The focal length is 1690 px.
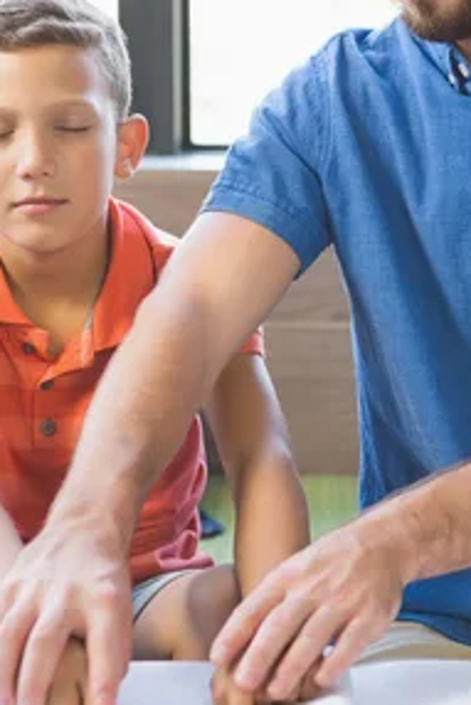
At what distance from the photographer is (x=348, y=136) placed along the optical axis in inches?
61.7

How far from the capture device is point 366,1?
3.06 metres

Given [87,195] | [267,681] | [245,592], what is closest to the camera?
[267,681]

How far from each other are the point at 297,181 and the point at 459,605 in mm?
412

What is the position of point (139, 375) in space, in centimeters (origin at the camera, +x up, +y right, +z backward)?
(-2, -8, -136)

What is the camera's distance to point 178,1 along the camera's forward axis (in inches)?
119

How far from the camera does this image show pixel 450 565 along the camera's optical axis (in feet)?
3.87

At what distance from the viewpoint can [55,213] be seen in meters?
1.58

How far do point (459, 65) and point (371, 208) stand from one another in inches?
6.2

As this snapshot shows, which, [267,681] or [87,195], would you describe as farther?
[87,195]

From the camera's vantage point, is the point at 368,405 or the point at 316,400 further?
the point at 316,400

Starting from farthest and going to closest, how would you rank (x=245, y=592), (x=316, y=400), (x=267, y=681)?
(x=316, y=400) → (x=245, y=592) → (x=267, y=681)

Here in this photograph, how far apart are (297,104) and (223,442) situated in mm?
343

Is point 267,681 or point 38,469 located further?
point 38,469

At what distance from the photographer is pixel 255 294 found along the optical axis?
1.52 m

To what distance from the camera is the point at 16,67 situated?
1.61 m

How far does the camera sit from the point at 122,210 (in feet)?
5.60

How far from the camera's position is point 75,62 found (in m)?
1.62

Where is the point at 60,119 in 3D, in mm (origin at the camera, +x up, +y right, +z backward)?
(221, -167, -1607)

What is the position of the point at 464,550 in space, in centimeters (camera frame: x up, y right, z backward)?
(-14, 16, -119)

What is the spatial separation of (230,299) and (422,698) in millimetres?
519

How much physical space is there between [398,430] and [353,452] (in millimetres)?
1137

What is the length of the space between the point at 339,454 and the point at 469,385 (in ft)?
3.99
